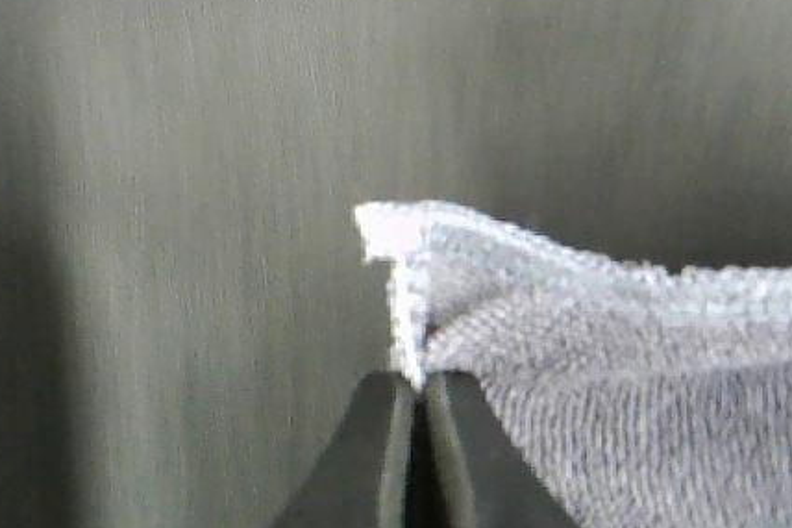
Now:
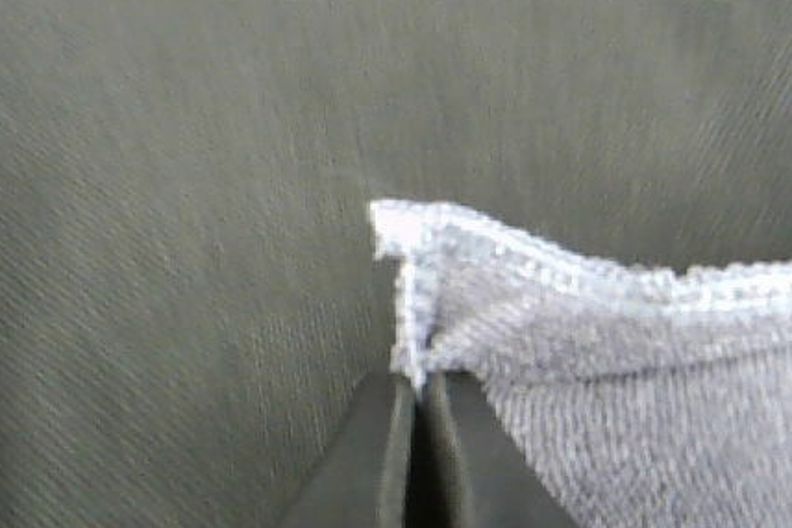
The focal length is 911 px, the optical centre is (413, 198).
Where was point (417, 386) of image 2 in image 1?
on the gripper
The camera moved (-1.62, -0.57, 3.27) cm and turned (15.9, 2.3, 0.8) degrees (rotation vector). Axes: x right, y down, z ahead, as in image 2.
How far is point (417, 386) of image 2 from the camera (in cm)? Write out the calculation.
Same point in image 1: it moves with the camera, so can't triangulate
Depth by eye ≈ 11.2 cm
